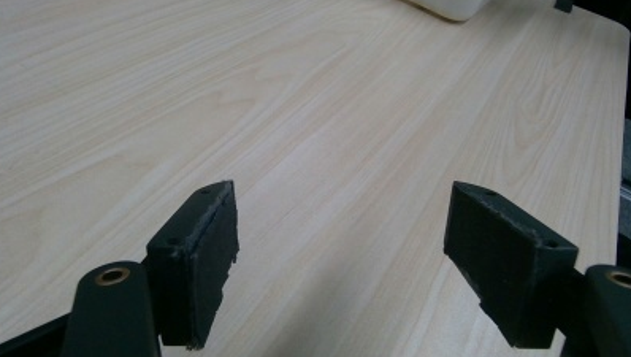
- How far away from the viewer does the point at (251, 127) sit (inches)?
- 8.6 in
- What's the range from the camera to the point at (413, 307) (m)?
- 0.162 m
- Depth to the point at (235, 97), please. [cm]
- 23.3 cm
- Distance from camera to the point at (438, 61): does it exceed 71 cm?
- No
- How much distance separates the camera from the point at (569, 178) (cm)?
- 23.8 cm
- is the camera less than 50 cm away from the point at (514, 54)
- Yes
